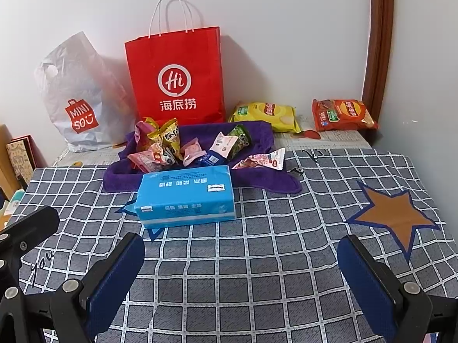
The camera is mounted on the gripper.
The width across the blue tissue pack at pixel (183, 196) works out to 9 cm.
Of the purple cloth at pixel (120, 176) and the red paper bag at pixel (174, 69), the one nearer the lens is the purple cloth.
The z-distance from the camera to the orange-red chip bag at pixel (333, 114) is 64 cm.
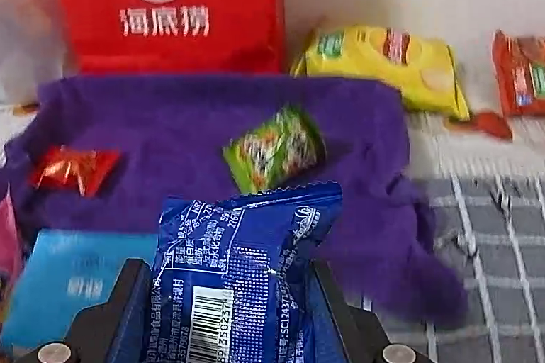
Of the green packet at pixel (287, 143) and the purple towel at pixel (173, 124), the one nearer the lens is the green packet.
The z-distance from the camera to the puffy blue packet at pixel (227, 316) is 10 cm.
